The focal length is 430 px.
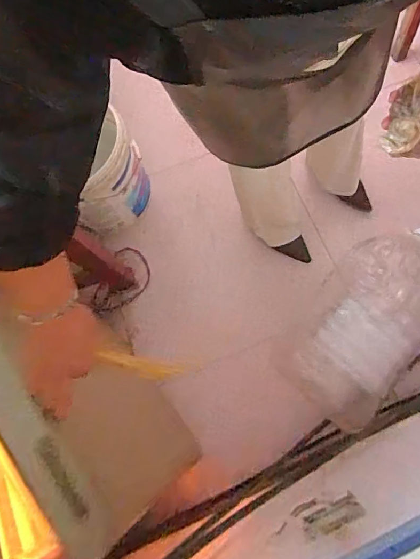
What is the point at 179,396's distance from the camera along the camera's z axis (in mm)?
1155

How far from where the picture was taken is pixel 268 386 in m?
1.110

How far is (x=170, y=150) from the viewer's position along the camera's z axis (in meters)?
1.278

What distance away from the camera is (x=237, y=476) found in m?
1.038

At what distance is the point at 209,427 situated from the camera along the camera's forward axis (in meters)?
1.106

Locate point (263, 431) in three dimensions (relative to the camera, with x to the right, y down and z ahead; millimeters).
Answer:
(138, 336, 1062)

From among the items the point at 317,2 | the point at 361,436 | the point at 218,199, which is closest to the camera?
the point at 317,2

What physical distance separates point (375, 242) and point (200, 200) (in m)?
0.542

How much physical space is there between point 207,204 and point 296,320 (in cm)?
43.0

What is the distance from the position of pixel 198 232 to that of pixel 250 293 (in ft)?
0.781

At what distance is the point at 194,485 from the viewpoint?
104.5 centimetres

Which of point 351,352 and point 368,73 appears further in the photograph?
point 351,352

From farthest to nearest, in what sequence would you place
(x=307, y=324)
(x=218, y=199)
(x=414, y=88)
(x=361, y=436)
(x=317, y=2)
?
1. (x=218, y=199)
2. (x=307, y=324)
3. (x=361, y=436)
4. (x=414, y=88)
5. (x=317, y=2)

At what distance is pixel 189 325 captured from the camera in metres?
1.226

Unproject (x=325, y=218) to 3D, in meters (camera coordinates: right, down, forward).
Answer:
(0.347, -0.187, 1.209)

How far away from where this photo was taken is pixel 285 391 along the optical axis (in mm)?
1083

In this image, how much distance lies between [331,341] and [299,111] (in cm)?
57.0

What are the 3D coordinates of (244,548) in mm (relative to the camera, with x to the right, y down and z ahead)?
(66, 411, 769)

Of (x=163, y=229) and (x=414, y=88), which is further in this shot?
(x=163, y=229)

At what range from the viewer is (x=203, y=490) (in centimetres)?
103.7

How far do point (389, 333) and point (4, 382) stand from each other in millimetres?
743

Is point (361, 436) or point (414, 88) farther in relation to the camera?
point (361, 436)

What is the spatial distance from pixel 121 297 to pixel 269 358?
1.436 feet
